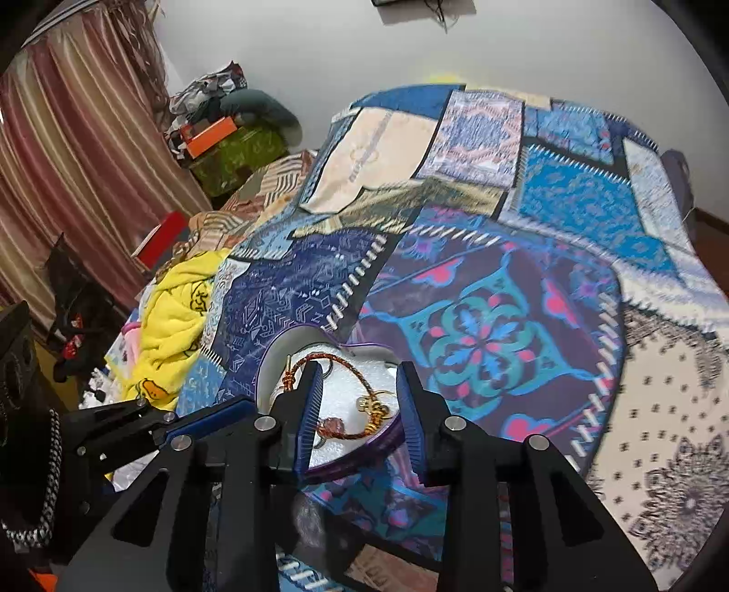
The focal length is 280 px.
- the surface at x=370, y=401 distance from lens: 15.1 centimeters
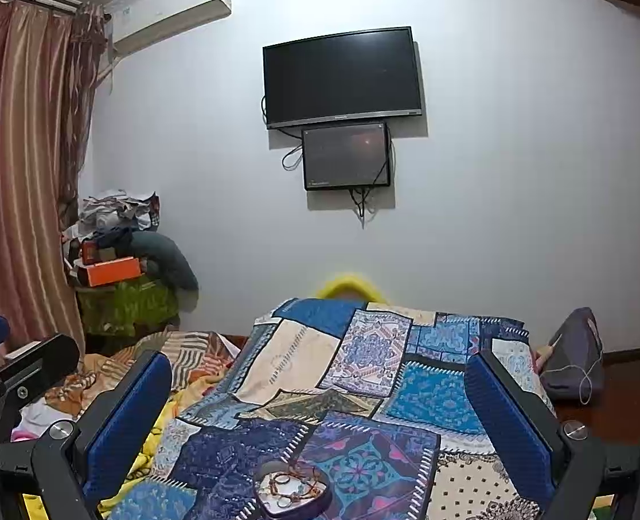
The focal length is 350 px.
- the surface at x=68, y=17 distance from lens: 152.4 centimeters
